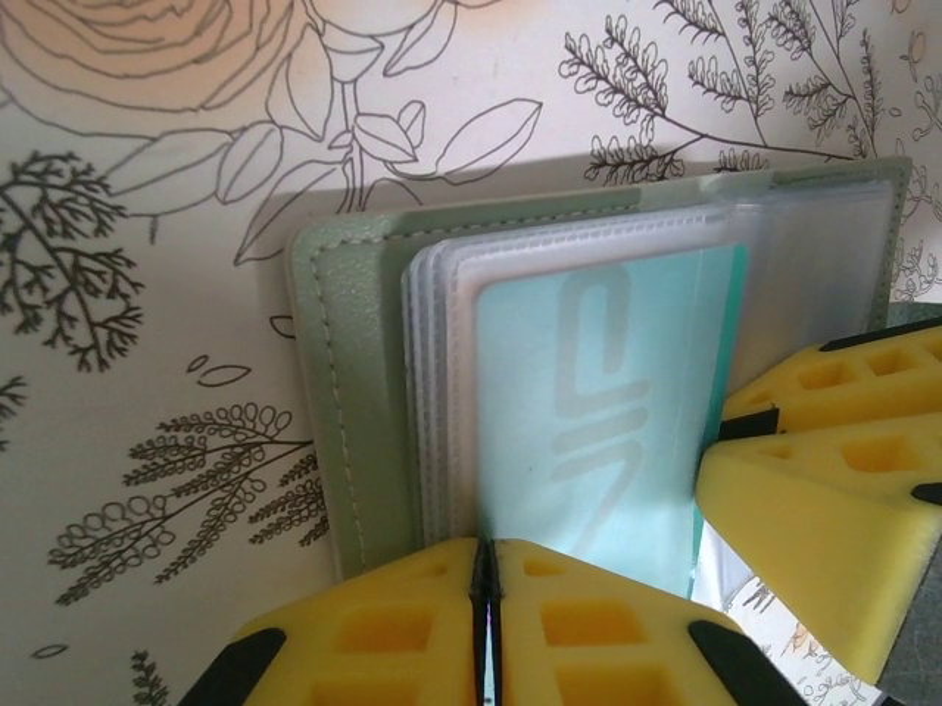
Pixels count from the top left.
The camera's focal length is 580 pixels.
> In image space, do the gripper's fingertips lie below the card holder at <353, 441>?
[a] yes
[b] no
a
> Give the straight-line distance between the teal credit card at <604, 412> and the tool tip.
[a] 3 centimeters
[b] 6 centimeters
a
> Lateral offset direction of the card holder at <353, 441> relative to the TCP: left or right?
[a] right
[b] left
b
